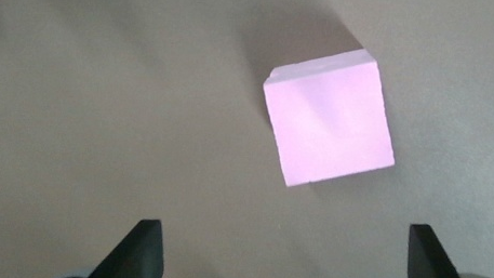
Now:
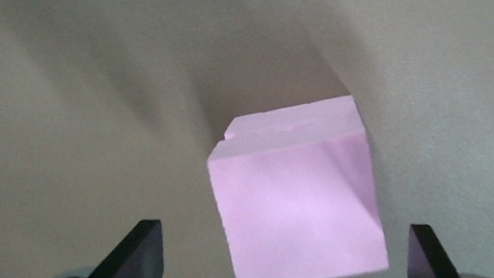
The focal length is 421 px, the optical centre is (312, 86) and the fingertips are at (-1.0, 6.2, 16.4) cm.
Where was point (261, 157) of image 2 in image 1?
[302, 81]
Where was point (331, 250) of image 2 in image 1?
[353, 152]
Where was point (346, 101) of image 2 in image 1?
[361, 51]
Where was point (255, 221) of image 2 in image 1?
[298, 129]
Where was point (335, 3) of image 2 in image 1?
out of view
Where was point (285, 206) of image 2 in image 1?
[320, 119]
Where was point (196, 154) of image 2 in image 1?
[244, 97]
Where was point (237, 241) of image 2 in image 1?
[284, 144]
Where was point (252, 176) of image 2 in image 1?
[296, 97]
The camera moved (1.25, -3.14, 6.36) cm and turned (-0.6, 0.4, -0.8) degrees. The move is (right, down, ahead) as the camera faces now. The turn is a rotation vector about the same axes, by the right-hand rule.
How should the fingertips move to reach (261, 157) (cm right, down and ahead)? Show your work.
Same point in image 1: (302, 81)
Lens distortion: small
With the camera's turn undone = (302, 81) rotated by (0.6, -0.4, 0.8) degrees = (299, 76)
Disparity in y = 76 - 157 = -81 px
Pixels from centre = 76 - 86 = -10 px
Depth = (focal length × move down - pixels from centre × move ahead) / disparity = (421 × (-3.14) - (-10) × 6.36) / (-81) = (-1321.94 - (-63.6)) / (-81) = -1258.34 / (-81) = 15.5 cm
Right of the camera = (x - centre x) × depth / focal length = (261 - 312) × 15.5 / 421 = -1.9 cm
Down from the camera = (y - centre y) × depth / focal length = (157 - 86) × 15.5 / 421 = 2.6 cm
Offset = (right, down, depth) - fingertips = (-1.9, 2.6, 15.5) - (-1.0, 6.2, 16.4) = (-0.9, -3.6, -0.9) cm
Between the fingers? no
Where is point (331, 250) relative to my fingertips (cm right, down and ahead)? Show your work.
Same point in image 1: (353, 152)
Lens distortion: small
With the camera's turn undone = (353, 152) rotated by (0.6, -0.4, 0.8) degrees = (349, 148)
Disparity in y = 148 - 250 = -102 px
Pixels from centre = 148 - 86 = 62 px
Depth = (focal length × move down - pixels from centre × move ahead) / disparity = (421 × (-3.14) - 62 × 6.36) / (-102) = (-1321.94 - 394.32) / (-102) = -1716.26 / (-102) = 16.8 cm
Right of the camera = (x - centre x) × depth / focal length = (331 - 312) × 16.8 / 421 = 0.8 cm
Down from the camera = (y - centre y) × depth / focal length = (250 - 86) × 16.8 / 421 = 6.5 cm
Offset = (right, down, depth) - fingertips = (0.8, 6.5, 16.8) - (-1.0, 6.2, 16.4) = (1.8, 0.3, 0.4) cm
Between the fingers? yes
